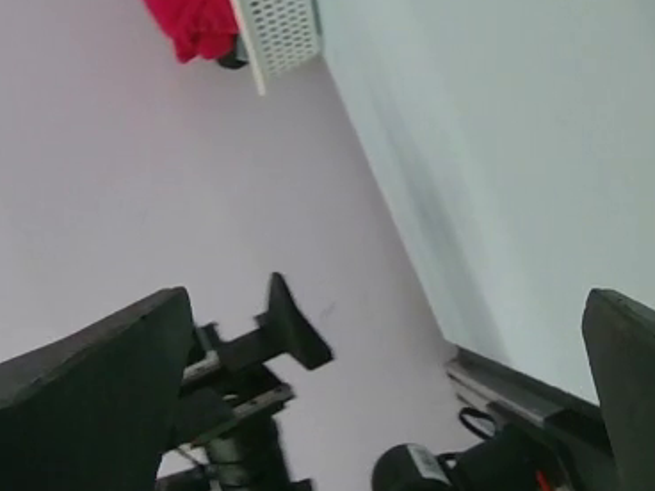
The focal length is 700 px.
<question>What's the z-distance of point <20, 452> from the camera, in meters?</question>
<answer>~0.088 meters</answer>
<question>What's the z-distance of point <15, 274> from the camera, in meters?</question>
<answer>~0.885 meters</answer>
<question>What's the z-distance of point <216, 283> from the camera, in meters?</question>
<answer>~0.907 meters</answer>
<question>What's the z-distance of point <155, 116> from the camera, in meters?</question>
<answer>~0.897 meters</answer>
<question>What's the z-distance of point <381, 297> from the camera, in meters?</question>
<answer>~0.923 meters</answer>
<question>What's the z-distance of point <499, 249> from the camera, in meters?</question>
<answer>~0.494 meters</answer>
